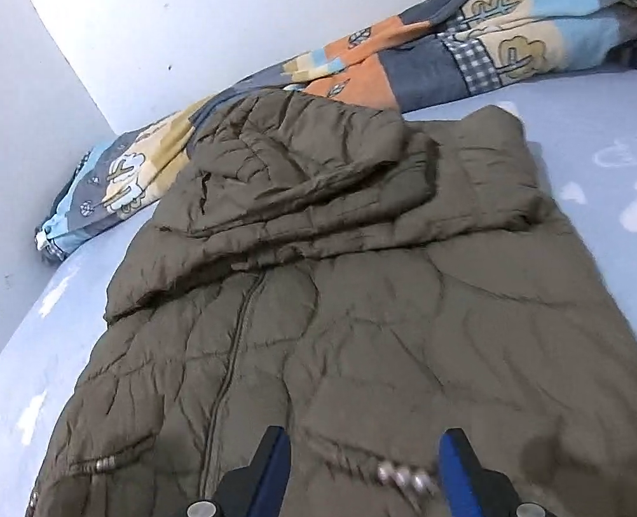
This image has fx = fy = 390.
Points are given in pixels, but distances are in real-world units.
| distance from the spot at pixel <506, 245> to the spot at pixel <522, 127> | 18 centimeters |
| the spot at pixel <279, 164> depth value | 36 centimeters |
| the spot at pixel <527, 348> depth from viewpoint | 18 centimeters |
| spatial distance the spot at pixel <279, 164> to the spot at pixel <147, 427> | 26 centimeters |
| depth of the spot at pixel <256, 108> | 44 centimeters |
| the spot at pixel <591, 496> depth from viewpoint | 11 centimeters |
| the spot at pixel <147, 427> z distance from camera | 27 centimeters |
